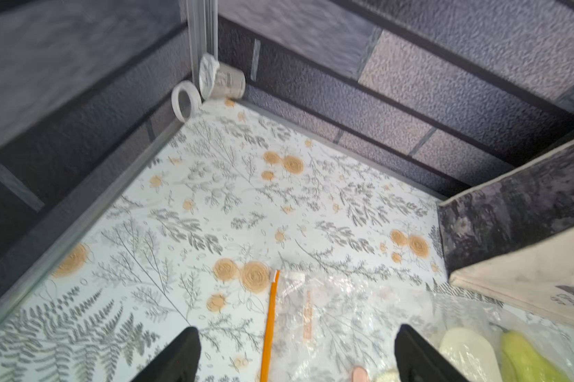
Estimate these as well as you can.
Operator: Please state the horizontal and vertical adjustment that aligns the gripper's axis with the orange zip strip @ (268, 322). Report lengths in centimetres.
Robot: left 3.2 centimetres, down 16.7 centimetres
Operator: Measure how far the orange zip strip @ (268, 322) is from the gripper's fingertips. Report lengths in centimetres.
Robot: 21.8 centimetres
